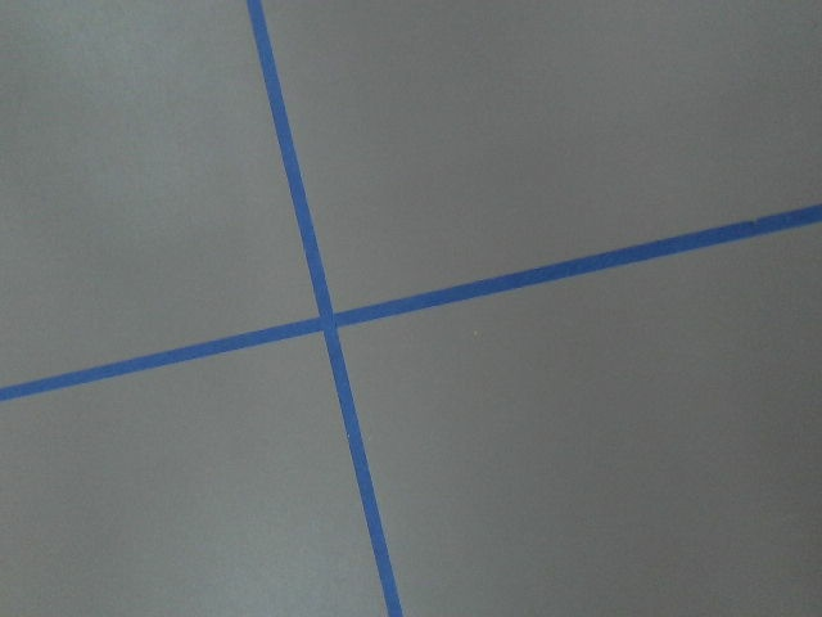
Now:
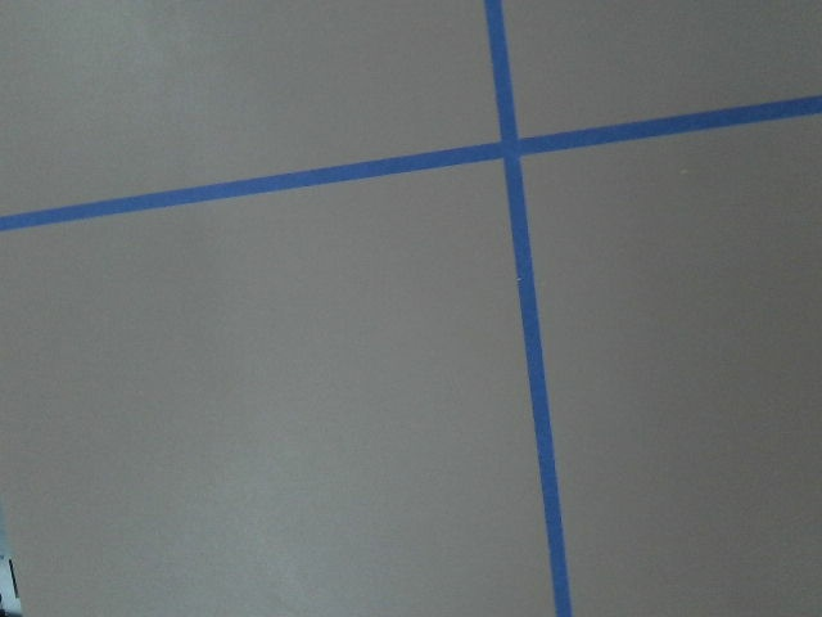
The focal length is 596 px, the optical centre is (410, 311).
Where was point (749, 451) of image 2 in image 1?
[569, 582]
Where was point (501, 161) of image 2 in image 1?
[321, 333]
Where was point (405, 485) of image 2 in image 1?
out of view
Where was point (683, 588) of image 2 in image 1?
out of view
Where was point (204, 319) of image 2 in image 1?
[92, 484]
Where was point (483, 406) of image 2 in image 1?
[332, 551]
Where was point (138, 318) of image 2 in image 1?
[38, 486]
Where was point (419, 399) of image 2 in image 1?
[277, 547]
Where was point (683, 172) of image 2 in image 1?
[475, 333]
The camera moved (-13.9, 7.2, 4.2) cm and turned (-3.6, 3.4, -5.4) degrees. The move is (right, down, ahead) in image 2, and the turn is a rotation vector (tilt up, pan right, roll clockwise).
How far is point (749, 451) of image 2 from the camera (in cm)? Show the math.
In image 1: (569, 582)
Lens distortion: small
With the camera's turn undone = (569, 582) rotated by (3.6, -3.4, 5.4) degrees = (505, 546)
Disparity in x = 505 - 749 = -244 px
Pixels from centre = 505 - 410 = 95 px
Depth = (focal length * move right - pixels from centre * move ahead) / disparity = (596 * (-13.9) - 95 * 4.2) / (-244) = (-8284.4 - 399) / (-244) = -8683.4 / (-244) = 35.6 cm
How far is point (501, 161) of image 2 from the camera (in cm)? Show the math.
In image 1: (321, 333)
Lens distortion: small
With the camera's turn undone = (321, 333) rotated by (3.6, -3.4, 5.4) degrees = (285, 285)
Disparity in x = 285 - 501 = -216 px
Pixels from centre = 285 - 410 = -125 px
Depth = (focal length * move right - pixels from centre * move ahead) / disparity = (596 * (-13.9) - (-125) * 4.2) / (-216) = (-8284.4 - (-525)) / (-216) = -7759.4 / (-216) = 35.9 cm
